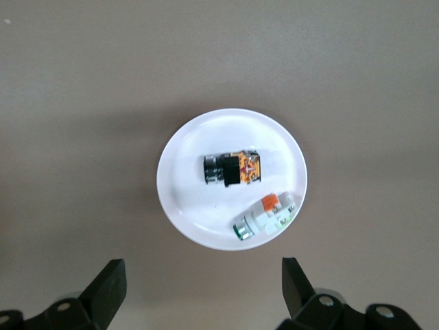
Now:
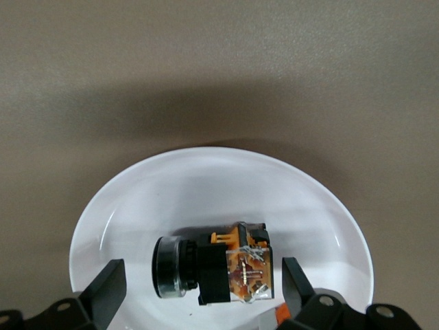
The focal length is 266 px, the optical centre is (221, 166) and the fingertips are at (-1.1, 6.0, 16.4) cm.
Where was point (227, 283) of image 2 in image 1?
[239, 174]
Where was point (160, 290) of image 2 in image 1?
[208, 177]
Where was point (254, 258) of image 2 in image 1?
[251, 160]
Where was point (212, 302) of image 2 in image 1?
[231, 183]
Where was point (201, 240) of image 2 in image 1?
[226, 155]
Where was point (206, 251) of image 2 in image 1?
[228, 159]
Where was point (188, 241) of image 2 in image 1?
[219, 157]
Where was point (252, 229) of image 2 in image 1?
[250, 151]
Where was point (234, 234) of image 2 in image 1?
[241, 153]
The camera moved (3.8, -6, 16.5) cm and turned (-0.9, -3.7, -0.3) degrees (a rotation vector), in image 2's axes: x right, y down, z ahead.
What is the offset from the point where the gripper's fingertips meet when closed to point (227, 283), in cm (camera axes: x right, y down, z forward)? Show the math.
In image 1: (239, 174)
Lens distortion: small
Corrected for the turn = (239, 174) rotated by (0.9, 3.7, 0.3) degrees = (256, 170)
Shift in y = 170 - 283 = -113 px
Pixels from centre = 170 - 166 = 4 px
Depth = (focal length * move down - pixels from centre * move ahead) / shift = (266 * (-6) - 4 * 16.5) / (-113) = (-1596 - 66) / (-113) = -1662 / (-113) = 14.7 cm
Right of the camera = (x - centre x) * depth / focal length = (227 - 221) * 14.7 / 266 = 0.3 cm
Down from the camera = (y - centre y) * depth / focal length = (283 - 166) * 14.7 / 266 = 6.5 cm
From the fingertips = (right, down, depth) - fingertips = (0.3, 6.5, 14.7) - (-1.1, 6.0, 16.4) = (1.4, 0.5, -1.7) cm
Between the fingers? yes
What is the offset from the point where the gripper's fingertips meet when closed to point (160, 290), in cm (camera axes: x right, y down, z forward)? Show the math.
In image 1: (208, 177)
Lens distortion: small
Corrected for the turn = (208, 177) rotated by (0.9, 3.7, 0.3) degrees = (225, 173)
Shift in y = 173 - 290 = -117 px
Pixels from centre = 173 - 166 = 7 px
Depth = (focal length * move down - pixels from centre * move ahead) / shift = (266 * (-6) - 7 * 16.5) / (-117) = (-1596 - 115.5) / (-117) = -1711.5 / (-117) = 14.6 cm
Right of the camera = (x - centre x) * depth / focal length = (160 - 221) * 14.6 / 266 = -3.3 cm
Down from the camera = (y - centre y) * depth / focal length = (290 - 166) * 14.6 / 266 = 6.8 cm
From the fingertips = (right, down, depth) - fingertips = (-3.3, 6.8, 14.6) - (-1.1, 6.0, 16.4) = (-2.2, 0.8, -1.8) cm
Between the fingers? maybe
